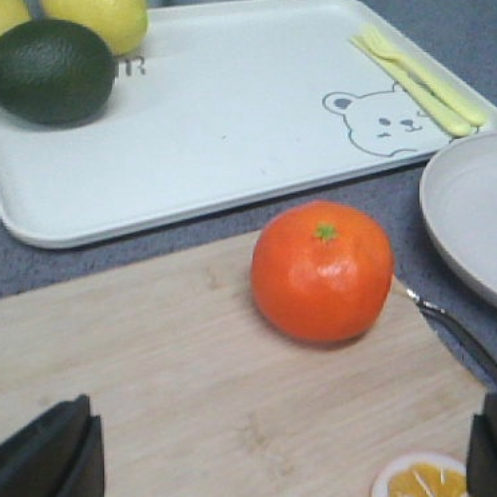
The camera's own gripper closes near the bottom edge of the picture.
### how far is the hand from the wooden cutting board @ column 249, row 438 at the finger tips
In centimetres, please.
I estimate 17.9 centimetres.

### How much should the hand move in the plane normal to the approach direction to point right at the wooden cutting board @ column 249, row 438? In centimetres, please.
To line the gripper up with the wooden cutting board @ column 249, row 438 in its own frame, it should move 1.4 centimetres to the left and 9.3 centimetres down.

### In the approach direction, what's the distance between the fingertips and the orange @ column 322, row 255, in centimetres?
About 19.3 centimetres along the axis.

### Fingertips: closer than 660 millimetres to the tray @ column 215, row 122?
yes

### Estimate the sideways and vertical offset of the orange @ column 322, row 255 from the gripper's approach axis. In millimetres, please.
Aligning the claw with the orange @ column 322, row 255 in the tool frame takes 20 millimetres to the right and 21 millimetres down.

